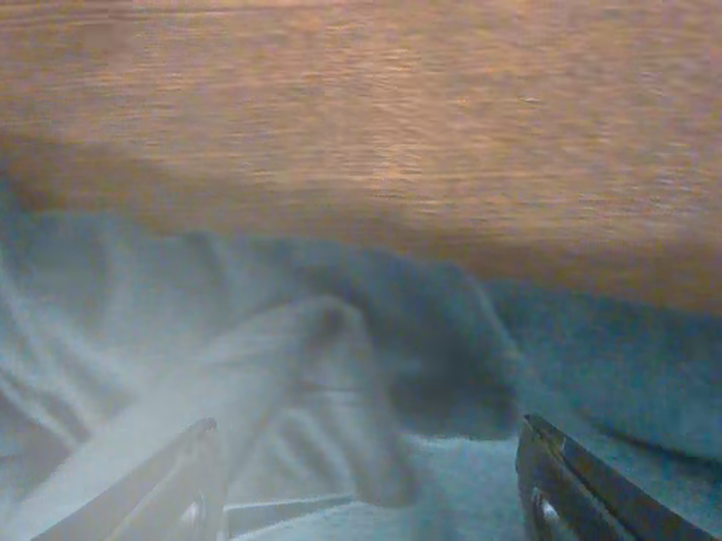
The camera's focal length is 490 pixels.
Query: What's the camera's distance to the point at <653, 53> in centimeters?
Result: 13.1
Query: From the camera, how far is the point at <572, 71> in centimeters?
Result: 13.4
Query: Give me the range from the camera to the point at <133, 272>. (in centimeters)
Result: 12.6
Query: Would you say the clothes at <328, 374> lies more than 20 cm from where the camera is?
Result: no
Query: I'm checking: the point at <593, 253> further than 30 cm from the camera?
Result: no
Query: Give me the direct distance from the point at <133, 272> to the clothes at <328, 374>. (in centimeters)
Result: 5.7
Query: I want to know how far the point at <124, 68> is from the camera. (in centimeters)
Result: 15.7
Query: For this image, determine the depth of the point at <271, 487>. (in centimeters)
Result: 11.5
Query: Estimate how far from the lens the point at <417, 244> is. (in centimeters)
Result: 14.1
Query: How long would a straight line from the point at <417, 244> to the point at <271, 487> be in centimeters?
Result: 7.4
